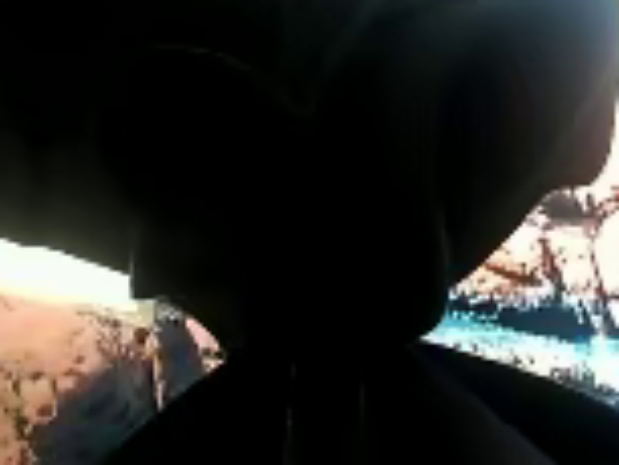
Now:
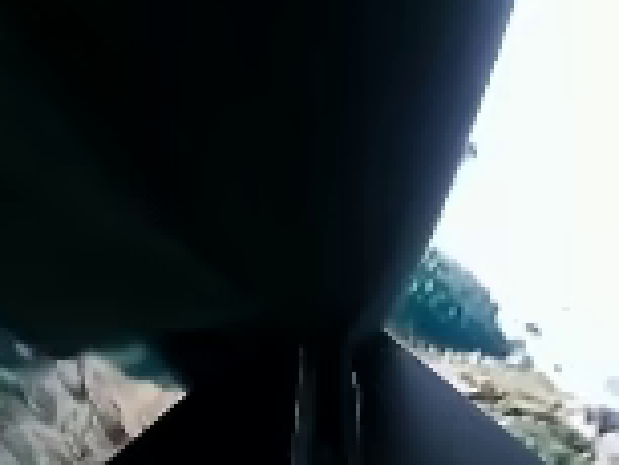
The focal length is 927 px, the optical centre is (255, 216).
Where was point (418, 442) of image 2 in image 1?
on the gripper
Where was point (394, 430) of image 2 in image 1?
on the gripper
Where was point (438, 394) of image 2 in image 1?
on the gripper
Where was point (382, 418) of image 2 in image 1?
on the gripper
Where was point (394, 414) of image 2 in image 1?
on the gripper
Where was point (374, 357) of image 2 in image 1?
on the gripper
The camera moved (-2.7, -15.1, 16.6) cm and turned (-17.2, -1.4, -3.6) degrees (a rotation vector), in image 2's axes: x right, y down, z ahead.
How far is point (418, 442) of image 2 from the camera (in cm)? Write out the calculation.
In image 1: it moves with the camera, so can't triangulate
Depth by eye: about 10.9 cm
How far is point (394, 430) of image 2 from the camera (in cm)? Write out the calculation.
In image 1: it moves with the camera, so can't triangulate
Depth by eye: about 11.3 cm
